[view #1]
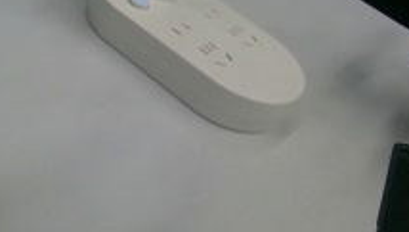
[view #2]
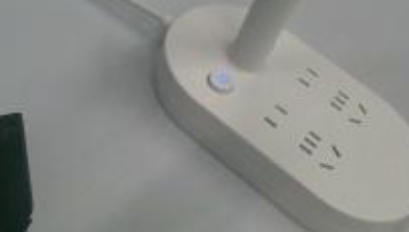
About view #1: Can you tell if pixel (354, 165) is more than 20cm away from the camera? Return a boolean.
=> True
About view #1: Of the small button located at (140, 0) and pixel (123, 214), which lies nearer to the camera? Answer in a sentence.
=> In the comparison between the small button located at (140, 0) and pixel (123, 214), the closer to the camera is pixel (123, 214).
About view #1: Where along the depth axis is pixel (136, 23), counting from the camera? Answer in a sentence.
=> The scene depth at pixel (136, 23) is 28.2cm.
